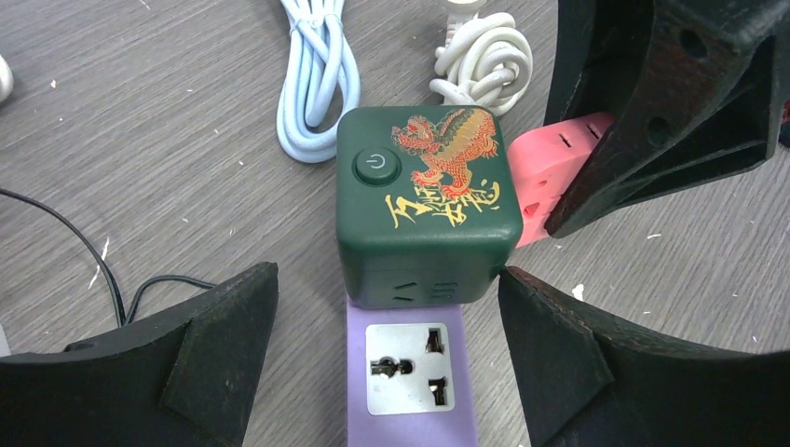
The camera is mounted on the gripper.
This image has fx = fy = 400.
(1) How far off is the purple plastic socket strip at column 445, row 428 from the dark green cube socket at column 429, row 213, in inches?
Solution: Roughly 3.3 inches
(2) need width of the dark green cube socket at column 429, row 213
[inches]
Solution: Roughly 2.1 inches
